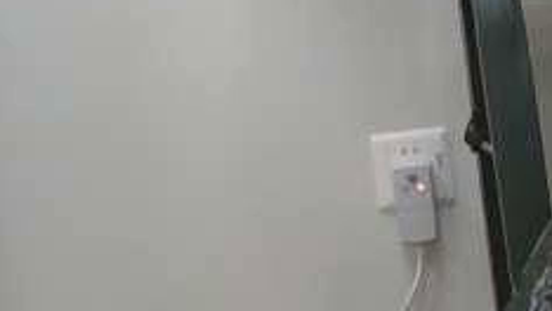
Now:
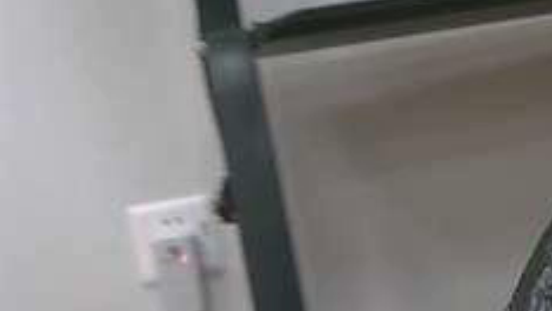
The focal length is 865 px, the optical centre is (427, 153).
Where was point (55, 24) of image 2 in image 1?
out of view
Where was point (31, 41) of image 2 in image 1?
out of view
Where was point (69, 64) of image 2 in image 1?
out of view
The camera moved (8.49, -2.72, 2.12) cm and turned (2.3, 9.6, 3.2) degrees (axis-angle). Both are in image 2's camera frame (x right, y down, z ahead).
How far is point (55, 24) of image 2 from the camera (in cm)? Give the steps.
Same point in image 1: out of view, so can't triangulate
Depth ≈ 78.2 cm
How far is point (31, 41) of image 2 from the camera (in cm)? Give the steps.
Same point in image 1: out of view, so can't triangulate
Depth ≈ 77.9 cm
